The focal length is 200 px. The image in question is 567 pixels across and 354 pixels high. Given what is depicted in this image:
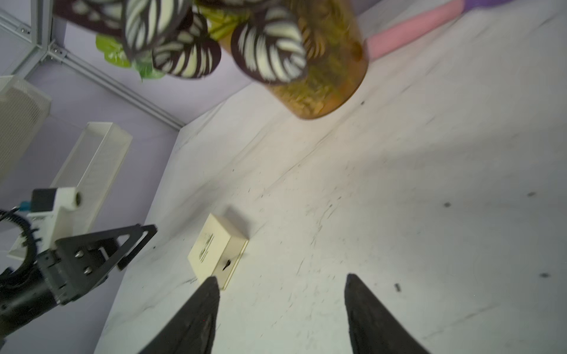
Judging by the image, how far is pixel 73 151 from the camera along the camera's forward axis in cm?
55.9

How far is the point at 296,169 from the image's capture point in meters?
0.304

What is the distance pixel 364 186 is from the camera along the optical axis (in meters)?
0.227

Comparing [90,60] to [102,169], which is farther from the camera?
[90,60]

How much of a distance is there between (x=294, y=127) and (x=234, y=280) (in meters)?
0.247

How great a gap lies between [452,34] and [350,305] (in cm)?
30.3

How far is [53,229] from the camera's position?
26.2 centimetres

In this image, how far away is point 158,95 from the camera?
26.73 inches

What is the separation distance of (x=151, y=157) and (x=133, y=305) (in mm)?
448

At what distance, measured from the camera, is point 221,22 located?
0.181 metres

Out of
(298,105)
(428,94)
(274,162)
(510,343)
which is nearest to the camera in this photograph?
(510,343)

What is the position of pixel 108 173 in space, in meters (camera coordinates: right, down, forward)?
(-0.455, -0.003, 0.526)

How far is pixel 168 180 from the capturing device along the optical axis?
0.643 metres

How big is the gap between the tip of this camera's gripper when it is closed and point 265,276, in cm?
18.6

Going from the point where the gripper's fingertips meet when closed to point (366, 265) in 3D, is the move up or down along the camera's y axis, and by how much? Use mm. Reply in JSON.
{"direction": "down", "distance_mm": 33}

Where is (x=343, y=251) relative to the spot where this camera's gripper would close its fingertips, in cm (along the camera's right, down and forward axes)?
(6.7, 2.7, 11.9)

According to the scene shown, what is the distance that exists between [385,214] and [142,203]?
2.500 feet

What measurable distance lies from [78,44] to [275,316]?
0.823 meters

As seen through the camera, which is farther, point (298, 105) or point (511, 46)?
point (298, 105)

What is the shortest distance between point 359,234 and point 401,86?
0.583 feet

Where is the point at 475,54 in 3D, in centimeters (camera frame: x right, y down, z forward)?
(20.3, -11.6, 20.7)

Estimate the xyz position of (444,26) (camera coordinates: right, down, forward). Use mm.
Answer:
(200, -168, 240)

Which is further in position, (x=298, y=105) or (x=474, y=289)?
(x=298, y=105)

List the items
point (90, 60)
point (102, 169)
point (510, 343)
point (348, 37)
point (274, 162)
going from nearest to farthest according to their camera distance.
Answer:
1. point (510, 343)
2. point (348, 37)
3. point (274, 162)
4. point (102, 169)
5. point (90, 60)

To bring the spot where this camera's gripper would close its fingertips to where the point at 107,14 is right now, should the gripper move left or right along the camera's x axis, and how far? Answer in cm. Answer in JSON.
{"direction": "left", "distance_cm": 10.2}

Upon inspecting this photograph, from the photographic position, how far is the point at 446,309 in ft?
0.493

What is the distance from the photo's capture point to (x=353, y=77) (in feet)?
0.915
